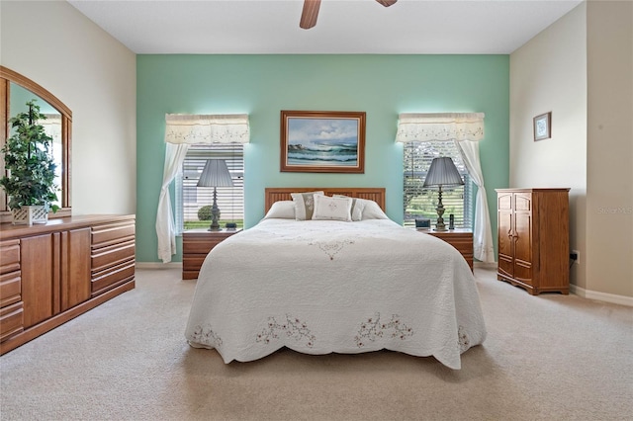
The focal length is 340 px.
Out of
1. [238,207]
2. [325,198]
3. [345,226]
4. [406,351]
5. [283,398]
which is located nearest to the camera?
[283,398]

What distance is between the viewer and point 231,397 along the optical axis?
5.68ft

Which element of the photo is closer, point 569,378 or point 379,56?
point 569,378

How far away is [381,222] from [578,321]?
6.12 feet

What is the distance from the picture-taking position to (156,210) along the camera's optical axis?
4.76m

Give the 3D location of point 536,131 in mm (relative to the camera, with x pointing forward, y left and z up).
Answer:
(4219, -2740, 979)

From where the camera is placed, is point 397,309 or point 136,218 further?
point 136,218

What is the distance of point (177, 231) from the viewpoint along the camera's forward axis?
478 centimetres

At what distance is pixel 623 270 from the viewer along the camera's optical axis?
3.31 meters

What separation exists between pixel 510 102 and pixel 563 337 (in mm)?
3437

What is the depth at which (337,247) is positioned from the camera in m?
2.21

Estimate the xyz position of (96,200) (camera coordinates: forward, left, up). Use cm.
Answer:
(397, 258, 12)

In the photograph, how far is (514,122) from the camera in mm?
4656

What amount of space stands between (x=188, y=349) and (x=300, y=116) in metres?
3.34

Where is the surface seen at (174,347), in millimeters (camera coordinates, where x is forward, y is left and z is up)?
(2297, 962, -929)

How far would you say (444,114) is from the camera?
4.64m

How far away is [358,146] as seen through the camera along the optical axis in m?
4.71

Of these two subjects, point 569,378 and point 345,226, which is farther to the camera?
point 345,226

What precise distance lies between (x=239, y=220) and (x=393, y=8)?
3220 mm

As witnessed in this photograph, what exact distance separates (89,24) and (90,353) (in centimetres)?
362

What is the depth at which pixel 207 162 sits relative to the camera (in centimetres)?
439

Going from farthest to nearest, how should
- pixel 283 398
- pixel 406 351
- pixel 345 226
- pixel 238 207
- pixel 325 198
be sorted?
pixel 238 207
pixel 325 198
pixel 345 226
pixel 406 351
pixel 283 398

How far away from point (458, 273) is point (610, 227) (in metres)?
2.41
